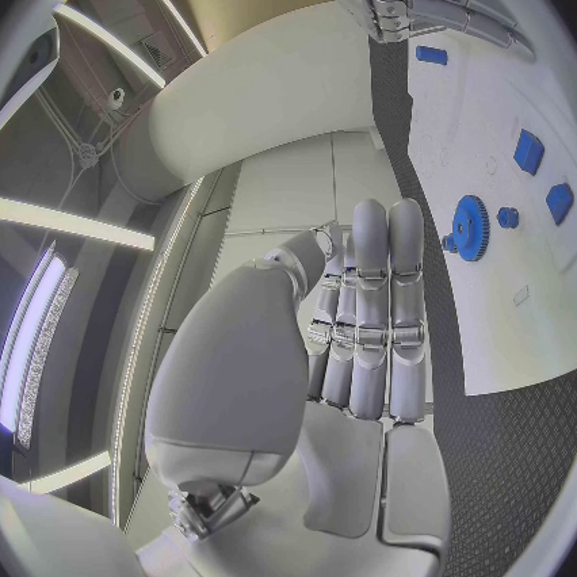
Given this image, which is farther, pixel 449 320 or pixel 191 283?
pixel 191 283

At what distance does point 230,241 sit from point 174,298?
739mm

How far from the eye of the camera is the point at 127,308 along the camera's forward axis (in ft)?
3.60

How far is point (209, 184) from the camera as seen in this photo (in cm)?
209.5

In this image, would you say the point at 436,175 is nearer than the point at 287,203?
Yes

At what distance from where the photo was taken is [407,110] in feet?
0.87

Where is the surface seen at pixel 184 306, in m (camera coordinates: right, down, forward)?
(-0.894, 0.122, 1.444)

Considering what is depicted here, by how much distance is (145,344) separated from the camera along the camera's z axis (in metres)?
1.17

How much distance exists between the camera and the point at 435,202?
0.772 feet

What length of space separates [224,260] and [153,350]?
0.84 metres

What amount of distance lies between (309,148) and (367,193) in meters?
0.70

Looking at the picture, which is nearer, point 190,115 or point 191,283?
point 190,115

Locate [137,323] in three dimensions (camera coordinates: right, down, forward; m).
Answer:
(-1.121, 0.198, 1.089)

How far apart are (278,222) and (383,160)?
101.7cm

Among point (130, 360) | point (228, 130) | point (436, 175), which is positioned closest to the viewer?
point (436, 175)

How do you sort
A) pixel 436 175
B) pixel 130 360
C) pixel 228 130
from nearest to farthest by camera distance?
pixel 436 175, pixel 130 360, pixel 228 130

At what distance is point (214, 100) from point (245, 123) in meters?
0.30

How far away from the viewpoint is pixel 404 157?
34.3 centimetres

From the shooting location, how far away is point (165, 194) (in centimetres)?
162.1

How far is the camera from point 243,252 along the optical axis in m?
1.25

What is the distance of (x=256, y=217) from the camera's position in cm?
135.0

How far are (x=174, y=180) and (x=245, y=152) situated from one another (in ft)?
2.50

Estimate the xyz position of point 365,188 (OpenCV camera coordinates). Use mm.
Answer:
(569, -597, 1239)
